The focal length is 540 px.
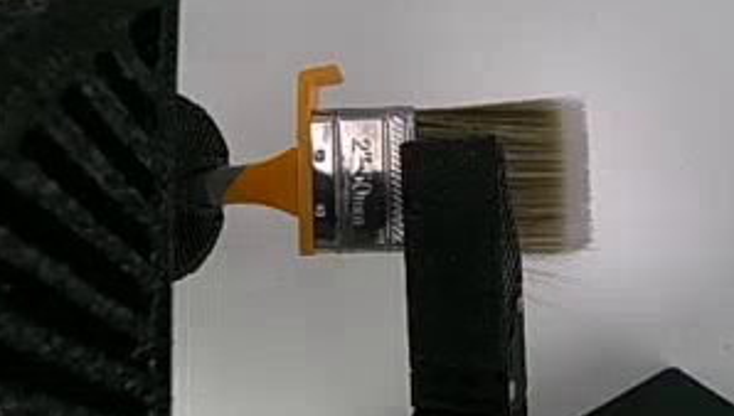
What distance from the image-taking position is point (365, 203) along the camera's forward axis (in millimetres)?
156

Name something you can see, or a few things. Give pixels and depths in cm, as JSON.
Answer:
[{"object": "paintbrush", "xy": [358, 183], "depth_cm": 15.6}]

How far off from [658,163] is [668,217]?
51 millimetres

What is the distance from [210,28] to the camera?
0.896 feet

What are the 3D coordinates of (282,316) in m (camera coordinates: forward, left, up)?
(0.338, 0.052, -0.067)

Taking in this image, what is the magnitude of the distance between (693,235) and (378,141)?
1.290ft

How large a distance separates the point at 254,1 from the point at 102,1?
0.603 feet

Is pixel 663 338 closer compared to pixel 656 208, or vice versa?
pixel 656 208

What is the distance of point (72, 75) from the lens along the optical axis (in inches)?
3.90

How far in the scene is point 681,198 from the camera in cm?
41.8

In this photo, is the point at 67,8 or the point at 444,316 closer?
the point at 67,8

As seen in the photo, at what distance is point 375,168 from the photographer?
155mm

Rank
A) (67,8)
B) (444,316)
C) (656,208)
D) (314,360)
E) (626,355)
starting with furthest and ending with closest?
(626,355)
(656,208)
(314,360)
(444,316)
(67,8)

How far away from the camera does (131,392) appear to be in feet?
0.353

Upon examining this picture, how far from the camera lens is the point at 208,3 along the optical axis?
0.269 metres

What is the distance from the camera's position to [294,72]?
0.293 m

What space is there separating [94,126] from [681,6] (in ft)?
1.306

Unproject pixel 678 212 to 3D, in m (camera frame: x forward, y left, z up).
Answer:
(0.422, -0.255, -0.004)
